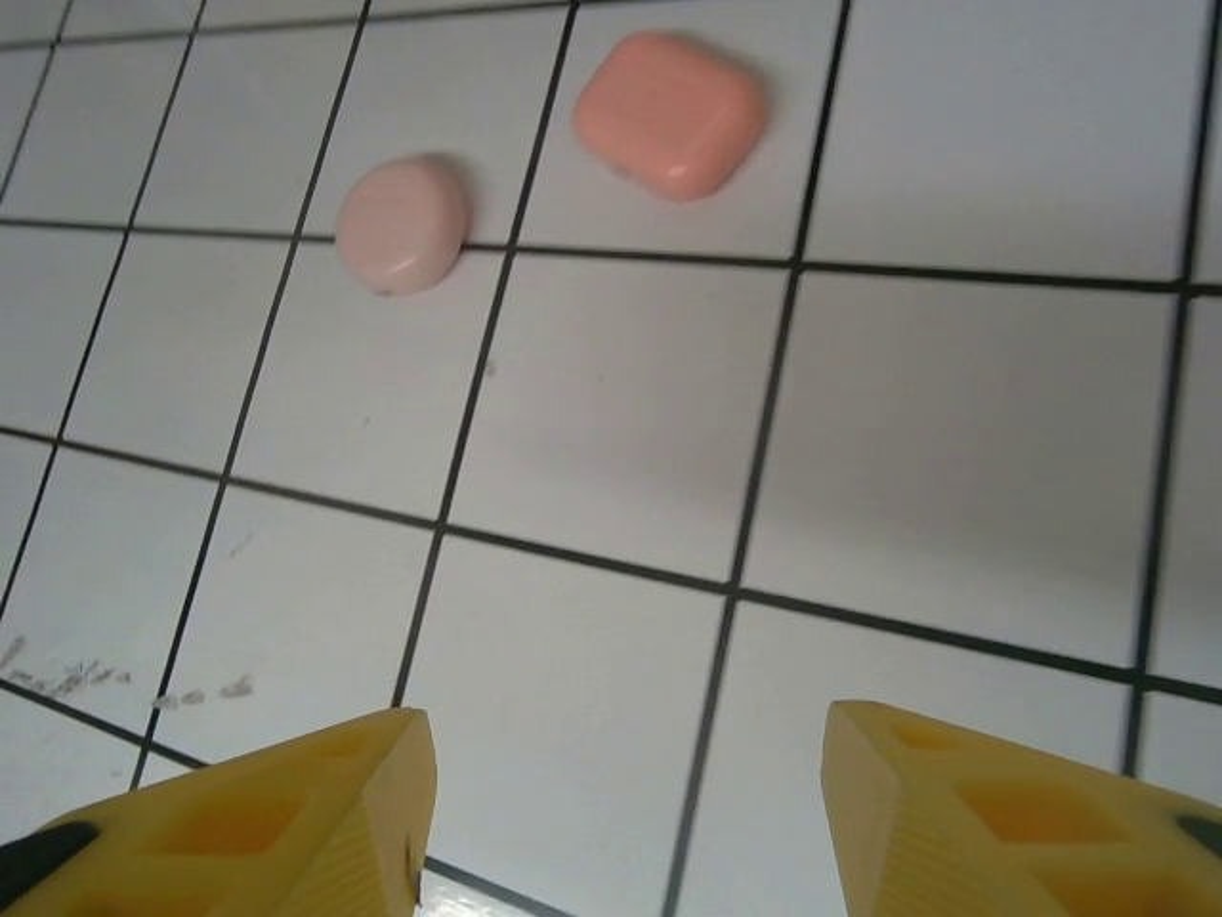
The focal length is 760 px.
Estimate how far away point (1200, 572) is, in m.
0.179
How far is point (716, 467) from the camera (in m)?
0.224
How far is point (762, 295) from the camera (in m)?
0.230
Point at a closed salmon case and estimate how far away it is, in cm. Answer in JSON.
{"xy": [669, 111], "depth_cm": 23.2}
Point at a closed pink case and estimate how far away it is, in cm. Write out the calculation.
Position in the image: (403, 222)
Endpoints: (404, 157), (404, 293)
Span in pixels = 293 - 157 = 136 px
Real span ≈ 4.9 cm
Distance = focal length × real span / span in pixels = 760 × 4.9 / 136 = 27.4 cm
